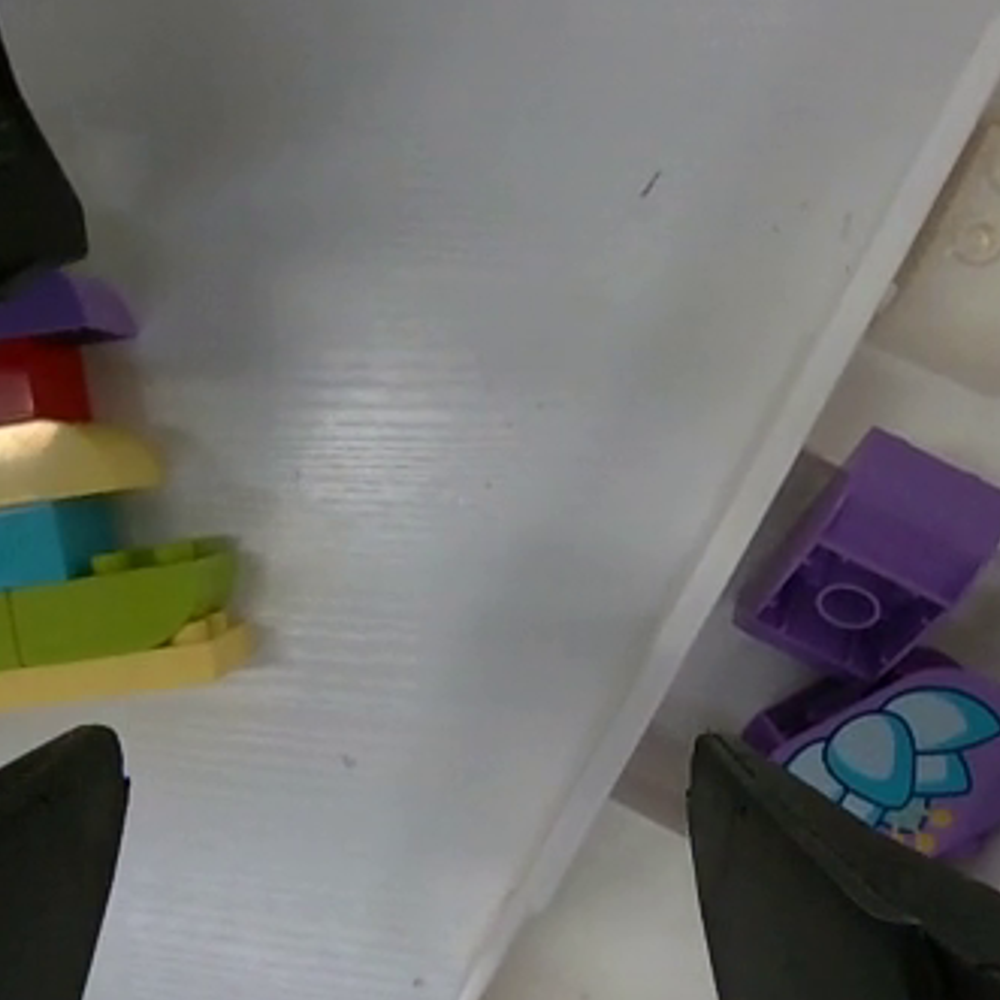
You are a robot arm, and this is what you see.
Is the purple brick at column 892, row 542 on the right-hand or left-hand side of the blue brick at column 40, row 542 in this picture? right
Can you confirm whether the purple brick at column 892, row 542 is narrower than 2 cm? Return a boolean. false
